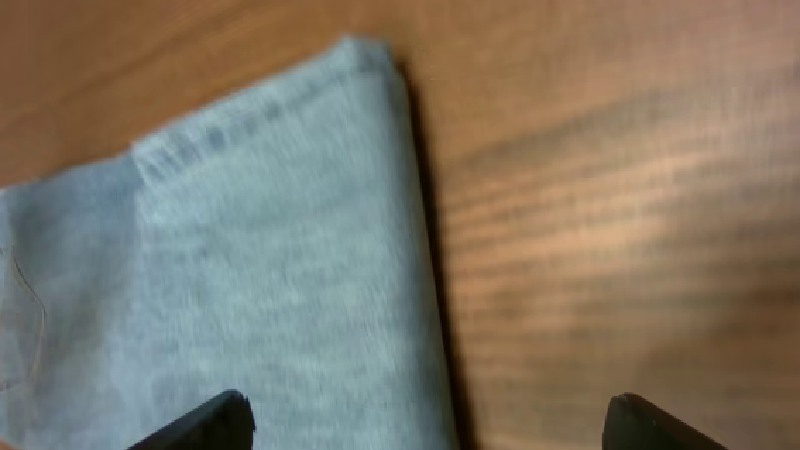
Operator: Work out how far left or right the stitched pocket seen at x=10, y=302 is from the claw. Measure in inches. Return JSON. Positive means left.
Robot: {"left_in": 14}
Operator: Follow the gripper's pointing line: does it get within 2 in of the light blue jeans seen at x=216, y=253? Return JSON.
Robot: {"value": false}
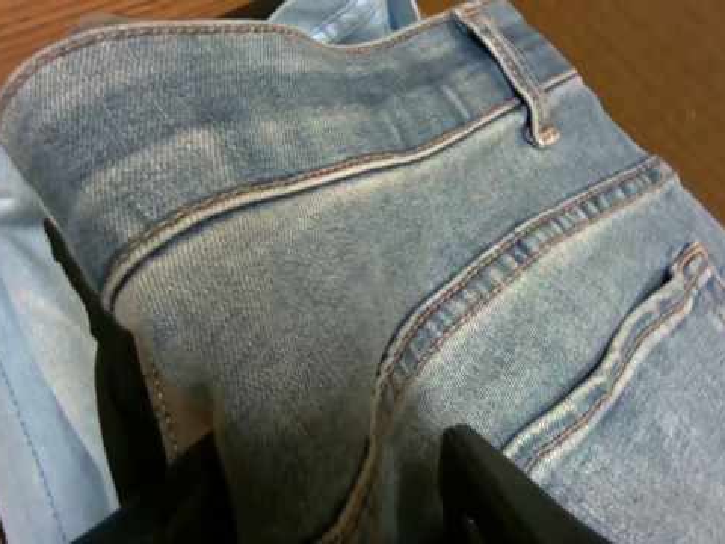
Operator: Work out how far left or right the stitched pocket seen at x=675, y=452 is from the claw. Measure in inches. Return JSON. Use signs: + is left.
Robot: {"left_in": -3}
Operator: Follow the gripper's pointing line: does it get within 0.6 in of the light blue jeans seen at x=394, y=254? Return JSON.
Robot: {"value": false}
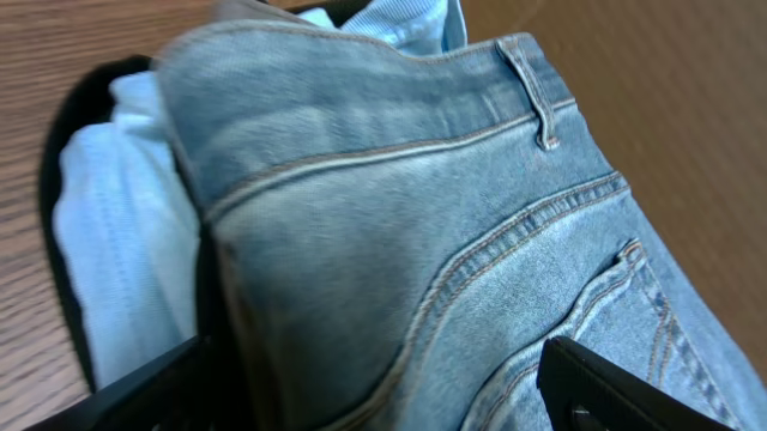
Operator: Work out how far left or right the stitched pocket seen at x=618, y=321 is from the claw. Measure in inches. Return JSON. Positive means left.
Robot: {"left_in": -4}
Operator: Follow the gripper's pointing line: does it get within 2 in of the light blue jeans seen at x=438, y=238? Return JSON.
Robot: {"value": true}
